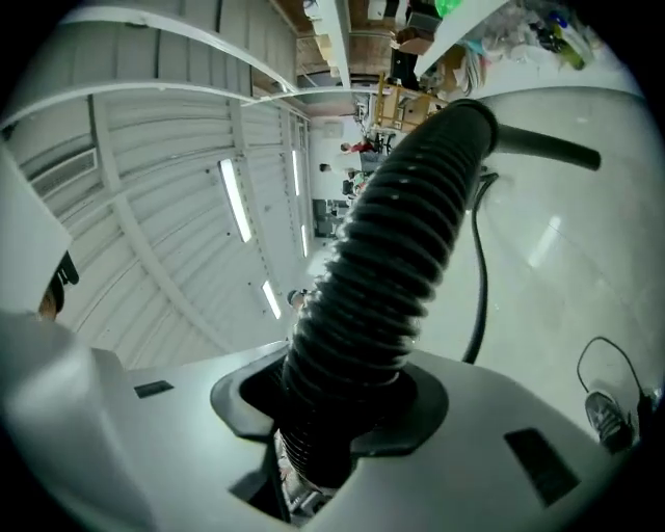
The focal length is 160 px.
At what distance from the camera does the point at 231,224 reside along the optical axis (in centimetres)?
244.1

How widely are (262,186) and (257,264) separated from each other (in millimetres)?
1774

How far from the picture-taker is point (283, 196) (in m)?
4.317

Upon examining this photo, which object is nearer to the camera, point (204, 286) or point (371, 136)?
point (204, 286)

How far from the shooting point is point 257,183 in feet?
9.782

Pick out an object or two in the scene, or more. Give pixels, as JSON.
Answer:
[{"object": "hose", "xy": [400, 261]}]

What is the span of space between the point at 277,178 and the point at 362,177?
7.419ft

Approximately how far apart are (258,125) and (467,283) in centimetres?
425.8

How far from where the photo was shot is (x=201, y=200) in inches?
68.07

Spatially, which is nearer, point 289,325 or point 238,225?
point 238,225

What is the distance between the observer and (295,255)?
5.883m

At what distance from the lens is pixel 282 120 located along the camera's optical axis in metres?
3.214

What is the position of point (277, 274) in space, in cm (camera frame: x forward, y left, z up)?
(409.1, 135.7, -28.9)

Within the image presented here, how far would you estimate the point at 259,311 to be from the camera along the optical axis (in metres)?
3.576

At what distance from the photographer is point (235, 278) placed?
2696 mm

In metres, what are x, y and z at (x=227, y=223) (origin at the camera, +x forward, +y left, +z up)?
(2.333, 1.702, 0.672)

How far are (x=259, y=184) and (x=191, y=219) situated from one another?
1.848 m
